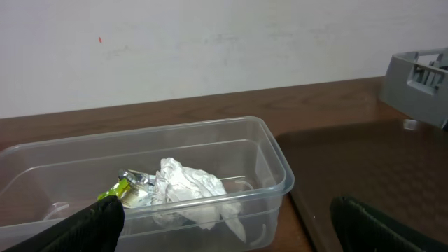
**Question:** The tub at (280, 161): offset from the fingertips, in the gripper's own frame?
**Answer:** 2.1 inches to the right, 2.1 inches down, 4.3 inches forward.

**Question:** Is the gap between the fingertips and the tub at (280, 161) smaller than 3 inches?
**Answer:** No.

